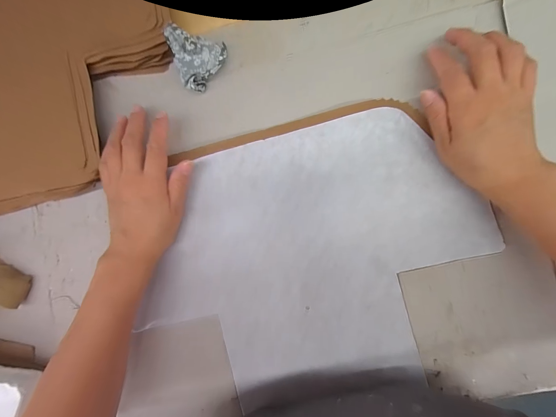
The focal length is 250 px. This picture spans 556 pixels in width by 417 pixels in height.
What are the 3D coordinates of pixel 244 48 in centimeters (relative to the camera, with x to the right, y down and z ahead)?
(-3.8, -18.1, 28.4)

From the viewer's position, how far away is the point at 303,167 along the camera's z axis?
11.07 inches

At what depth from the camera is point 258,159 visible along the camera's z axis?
0.286 m

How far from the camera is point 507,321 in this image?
261 millimetres

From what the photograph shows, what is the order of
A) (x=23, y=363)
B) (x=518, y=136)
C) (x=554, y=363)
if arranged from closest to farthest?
(x=518, y=136), (x=554, y=363), (x=23, y=363)

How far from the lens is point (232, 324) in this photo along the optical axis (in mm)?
290

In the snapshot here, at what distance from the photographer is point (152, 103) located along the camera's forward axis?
0.287 metres

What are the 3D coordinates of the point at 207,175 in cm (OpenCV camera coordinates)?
(-7.8, -3.7, 28.2)

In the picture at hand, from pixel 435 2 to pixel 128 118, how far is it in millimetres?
351

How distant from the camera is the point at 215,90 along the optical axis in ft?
0.948

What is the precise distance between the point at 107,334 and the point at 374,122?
0.342 m

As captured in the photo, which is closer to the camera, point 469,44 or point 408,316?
point 469,44

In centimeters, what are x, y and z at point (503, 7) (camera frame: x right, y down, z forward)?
(22.6, -20.2, 25.3)

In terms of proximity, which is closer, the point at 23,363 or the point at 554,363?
the point at 554,363

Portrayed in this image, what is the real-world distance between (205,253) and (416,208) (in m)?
0.238

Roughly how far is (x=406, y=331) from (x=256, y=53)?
0.347m

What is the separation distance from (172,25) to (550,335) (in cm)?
48.5

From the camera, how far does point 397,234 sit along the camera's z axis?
271 millimetres

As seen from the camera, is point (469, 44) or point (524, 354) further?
point (524, 354)

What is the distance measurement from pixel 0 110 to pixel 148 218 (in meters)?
0.399

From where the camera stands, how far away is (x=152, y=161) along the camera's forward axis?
25.9 centimetres

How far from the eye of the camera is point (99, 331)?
23.5cm

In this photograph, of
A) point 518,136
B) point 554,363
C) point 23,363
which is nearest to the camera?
point 518,136
